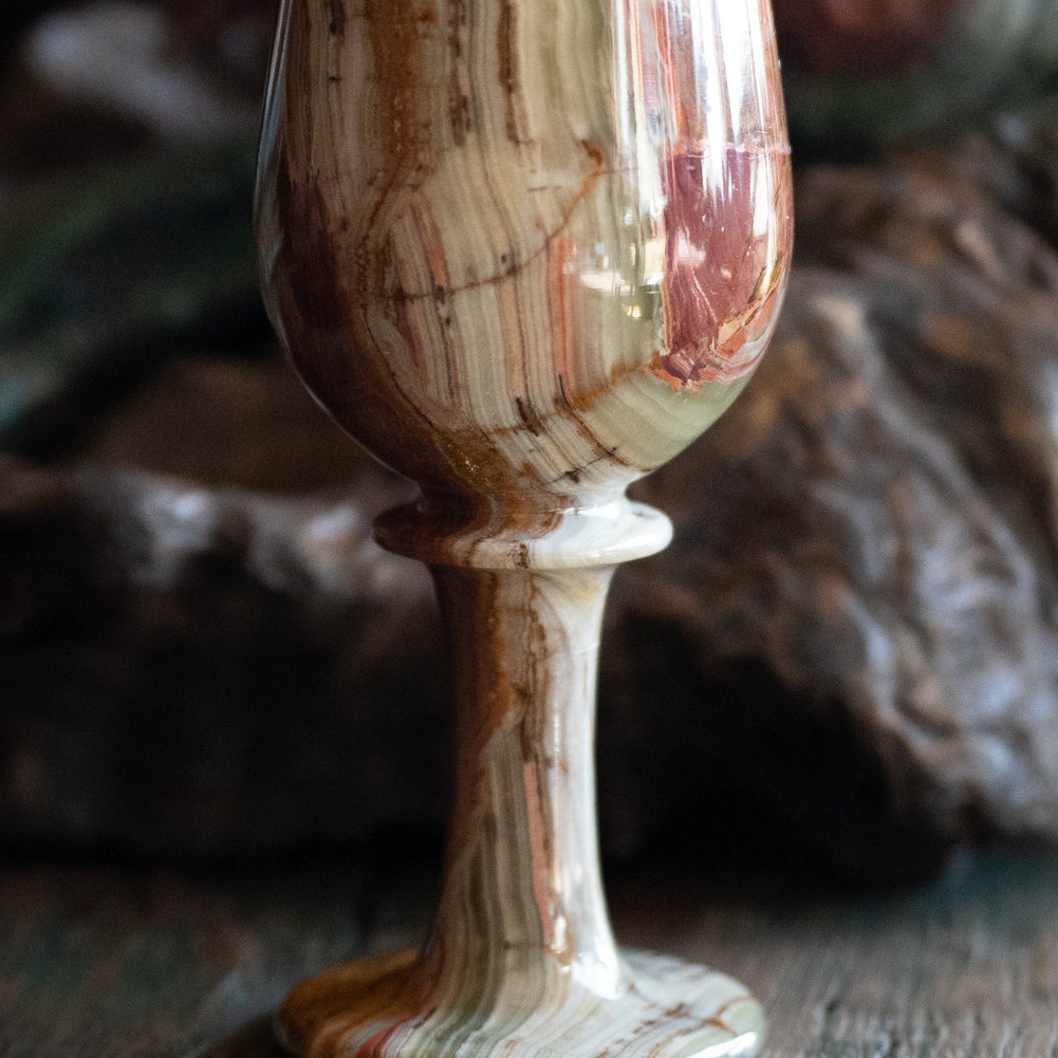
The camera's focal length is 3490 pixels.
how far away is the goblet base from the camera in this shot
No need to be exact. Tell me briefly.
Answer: Approximately 38 centimeters.
